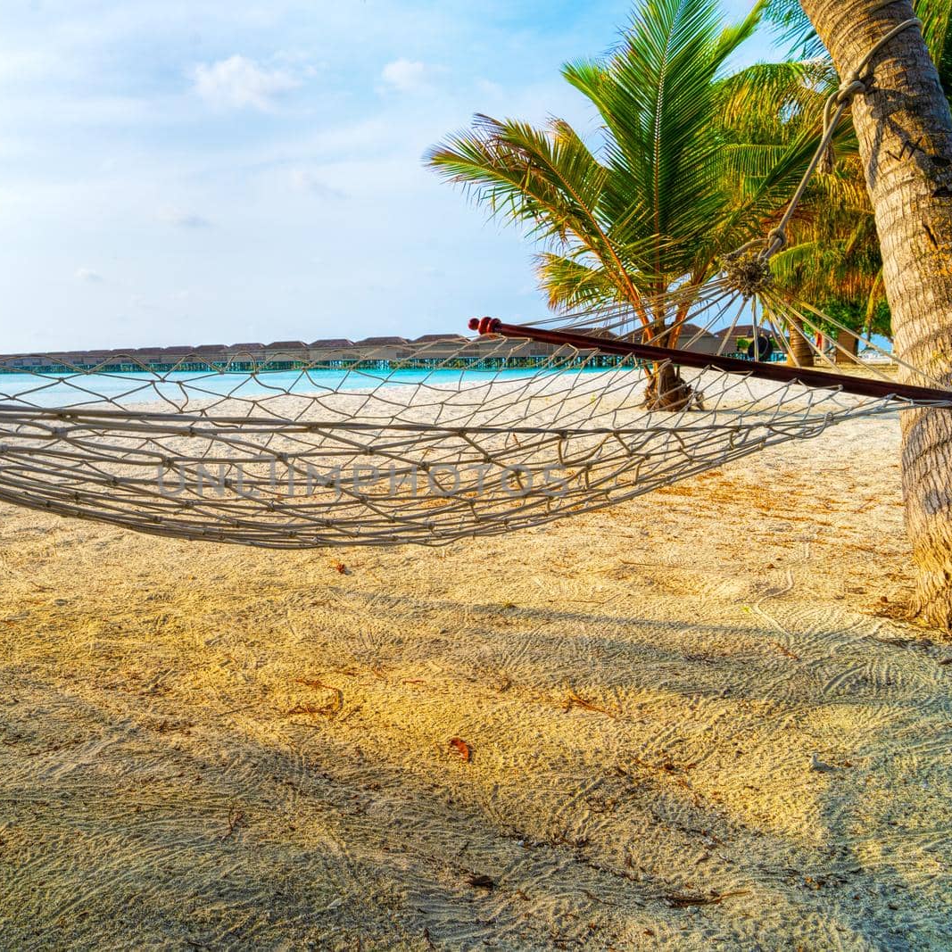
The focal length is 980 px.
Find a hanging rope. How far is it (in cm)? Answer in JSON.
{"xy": [832, 111], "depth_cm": 223.2}
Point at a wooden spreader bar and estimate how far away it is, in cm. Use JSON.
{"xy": [759, 368], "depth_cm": 196.4}
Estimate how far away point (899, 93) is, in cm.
216.9
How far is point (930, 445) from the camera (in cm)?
205.6
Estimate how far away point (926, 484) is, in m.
2.056
